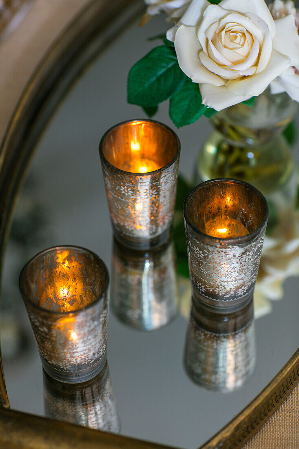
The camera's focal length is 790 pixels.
**Of point (236,148) and the green leaf seen at (154,77), which is a longer way from the camera?**
Point (236,148).

**What is the distance between the camera and the mercury glass candle holder seen at (67,310)? I need it in centimeters.**
49.4 centimetres.

**Relative to the camera, is point (36,196) nearer than the rose petal seen at (260,77)?**
No.

